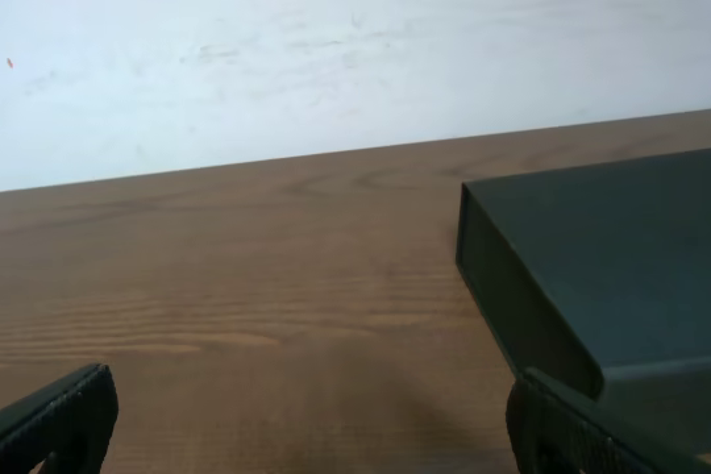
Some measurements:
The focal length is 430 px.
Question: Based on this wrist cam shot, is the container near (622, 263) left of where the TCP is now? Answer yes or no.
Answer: no

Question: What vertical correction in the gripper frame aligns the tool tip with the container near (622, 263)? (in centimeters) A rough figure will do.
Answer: down 4 centimeters

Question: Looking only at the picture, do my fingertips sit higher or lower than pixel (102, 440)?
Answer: higher

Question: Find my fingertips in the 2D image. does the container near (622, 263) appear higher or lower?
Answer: higher

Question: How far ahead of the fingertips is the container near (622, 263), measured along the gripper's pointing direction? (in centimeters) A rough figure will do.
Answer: 13 centimeters

